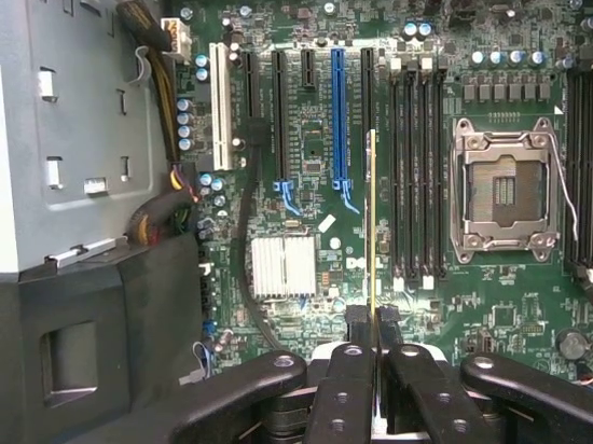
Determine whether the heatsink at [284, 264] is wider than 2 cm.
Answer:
Yes
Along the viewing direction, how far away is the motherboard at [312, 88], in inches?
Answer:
11.8 in
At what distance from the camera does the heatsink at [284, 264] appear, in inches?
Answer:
11.9 in
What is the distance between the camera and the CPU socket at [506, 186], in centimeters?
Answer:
30.0 cm
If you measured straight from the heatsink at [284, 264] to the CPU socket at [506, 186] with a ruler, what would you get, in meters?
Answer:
0.167 m
